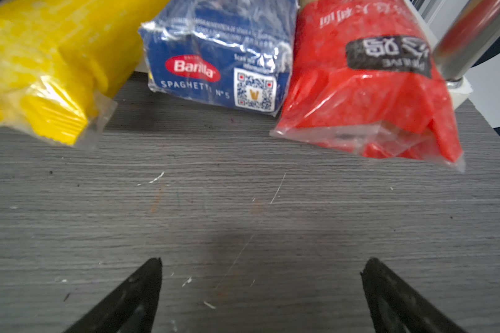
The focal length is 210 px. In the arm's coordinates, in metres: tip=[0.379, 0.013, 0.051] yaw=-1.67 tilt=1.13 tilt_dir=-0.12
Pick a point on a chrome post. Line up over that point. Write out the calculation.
Chrome post: at (482, 26)
Spot straight below the gripper: (258, 282)
Offset right in the picture: about 0.122 m
Offset up in the picture: about 0.107 m
Picture right, in the arm's axes = (cos(yaw), sin(yaw)) = (cos(-1.67), sin(-1.67)) = (-0.099, -0.995)
Picture up, in the arm's axes = (-sin(yaw), cos(yaw)) = (0.995, -0.099)
Move = offset right * picture right + offset up * picture up = 0.122 * (-0.099, -0.995) + 0.107 * (0.995, -0.099) = (0.094, -0.132) m
Target = tip + move = (0.379, 0.013) + (0.094, -0.132) = (0.473, -0.119) m
Length of the move = sqrt(0.094^2 + (-0.132)^2) = 0.162 m
Lined up already (within 0.02 m)? 0.162 >= 0.02, so no
